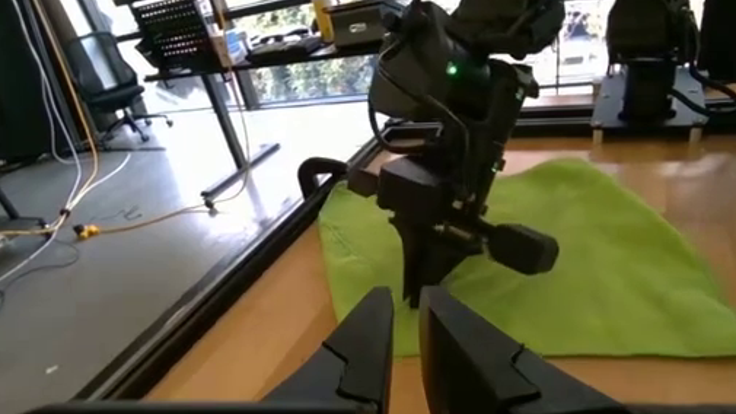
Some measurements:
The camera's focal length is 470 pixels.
Operator: Which has more distance from the camera: point [194, 140] or point [146, 236]?
Robot: Point [194, 140]
Operator: Say the depth of point [694, 149]. (in m) Roughly is fine.
Robot: 0.6 m
Operator: So which is further, point [407, 207] or point [327, 77]?
Robot: Point [327, 77]
